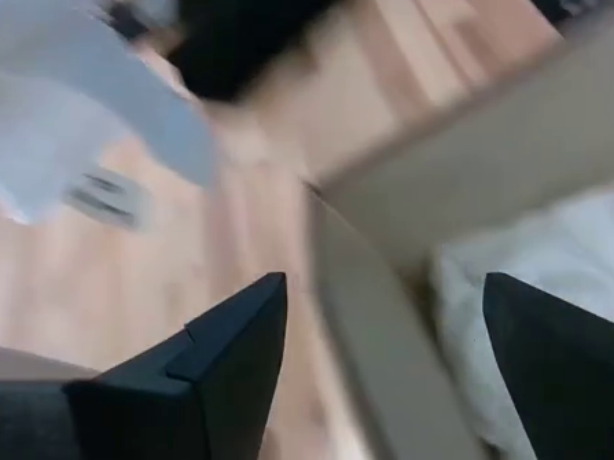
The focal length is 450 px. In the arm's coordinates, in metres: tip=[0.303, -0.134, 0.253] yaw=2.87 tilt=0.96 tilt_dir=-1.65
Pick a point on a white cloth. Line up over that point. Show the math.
White cloth: pixel (607, 249)
Spot straight below the gripper: (458, 431)
Error right in the image ≈ 0.096 m
Error up in the image ≈ 0.072 m
Image right, in the arm's axes = (cos(yaw), sin(yaw)) = (cos(2.87), sin(2.87)) = (-0.963, 0.268)
Image up, in the arm's axes = (-sin(yaw), cos(yaw)) = (-0.268, -0.963)
Move = error right × image right + error up × image up = 0.096 × (-0.963, 0.268) + 0.072 × (-0.268, -0.963) = (-0.112, -0.044) m
Target = tip + move = (0.303, -0.134) + (-0.112, -0.044) = (0.191, -0.178) m
Distance to move = √((-0.112)² + (-0.044)²) = 0.120 m
Lined up before the move (within 0.02 m)? 0.120 ≥ 0.02, so no
